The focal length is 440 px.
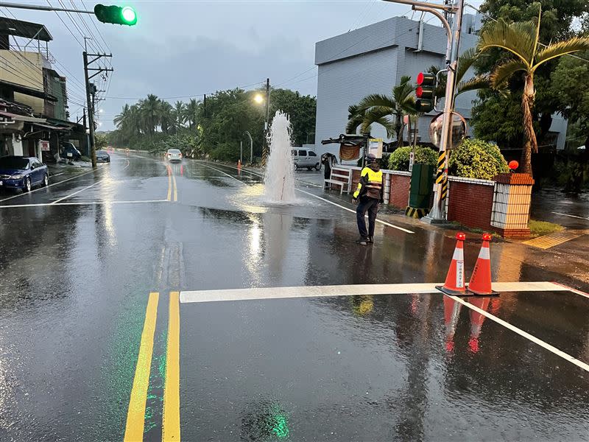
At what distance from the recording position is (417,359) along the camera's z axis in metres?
4.29

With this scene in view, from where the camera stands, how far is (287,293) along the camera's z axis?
602 cm

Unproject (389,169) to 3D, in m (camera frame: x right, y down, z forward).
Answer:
(3.53, -1.91, 16.33)

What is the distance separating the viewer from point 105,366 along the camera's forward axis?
390 cm

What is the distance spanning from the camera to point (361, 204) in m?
9.53

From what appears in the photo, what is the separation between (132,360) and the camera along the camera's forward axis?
4.00m

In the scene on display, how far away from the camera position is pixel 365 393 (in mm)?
3619

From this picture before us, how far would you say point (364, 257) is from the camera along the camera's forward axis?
828 centimetres

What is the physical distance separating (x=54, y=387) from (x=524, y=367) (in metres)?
4.21

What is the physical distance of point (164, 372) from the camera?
381 cm

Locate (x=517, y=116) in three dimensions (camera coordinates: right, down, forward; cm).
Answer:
(1239, -580, 2434)

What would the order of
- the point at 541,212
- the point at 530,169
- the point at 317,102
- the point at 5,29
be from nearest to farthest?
the point at 530,169
the point at 541,212
the point at 5,29
the point at 317,102

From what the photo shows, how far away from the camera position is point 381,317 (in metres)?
5.30

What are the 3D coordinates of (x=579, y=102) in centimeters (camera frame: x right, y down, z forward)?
(1403, -581, 2152)

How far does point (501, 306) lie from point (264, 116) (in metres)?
48.0

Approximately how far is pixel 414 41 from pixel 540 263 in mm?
29247

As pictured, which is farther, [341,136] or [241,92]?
[241,92]

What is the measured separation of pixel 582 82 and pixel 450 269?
19.7 meters

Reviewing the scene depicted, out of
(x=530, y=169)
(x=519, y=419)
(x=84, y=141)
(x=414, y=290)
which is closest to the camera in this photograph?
(x=519, y=419)

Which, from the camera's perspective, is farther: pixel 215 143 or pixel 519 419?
pixel 215 143

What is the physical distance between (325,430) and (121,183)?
2165 centimetres

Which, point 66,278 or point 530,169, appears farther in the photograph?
point 530,169

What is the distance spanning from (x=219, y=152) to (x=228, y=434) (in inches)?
2160
